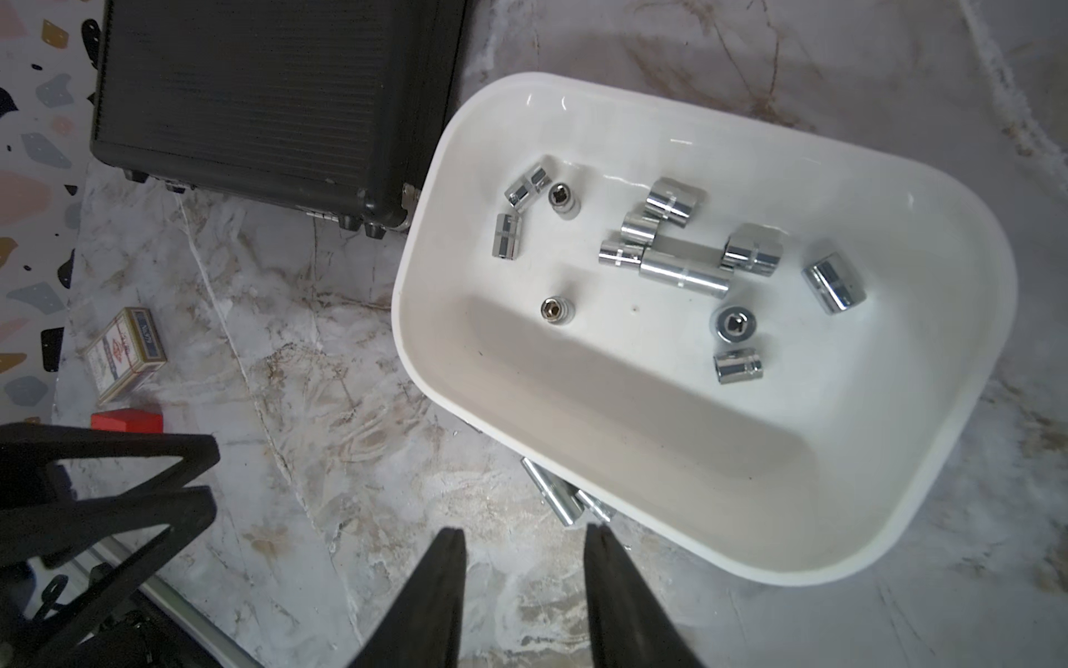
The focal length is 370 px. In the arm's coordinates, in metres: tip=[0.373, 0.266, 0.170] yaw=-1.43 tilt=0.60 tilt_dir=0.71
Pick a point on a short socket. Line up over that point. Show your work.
Short socket: pixel (740, 365)
Going straight down, the gripper lands at: (608, 429)
Offset right in the image ≈ 0.070 m
Offset up in the image ≈ 0.039 m
Image right, in the arm's axes = (cos(yaw), sin(yaw)) = (cos(-1.43), sin(-1.43)) = (0.140, -0.990)
Image up, in the arm's axes = (-sin(yaw), cos(yaw)) = (0.990, 0.140)
Move = offset right × image right + offset up × image up = 0.070 × (0.140, -0.990) + 0.039 × (0.990, 0.140) = (0.048, -0.064) m
Goal = tip + move = (0.373, 0.266) + (0.048, -0.064) = (0.421, 0.202) m
Length of the move = √(0.048² + (-0.064)²) = 0.080 m
Lined up before the move (within 0.02 m)? 0.080 ≥ 0.02, so no
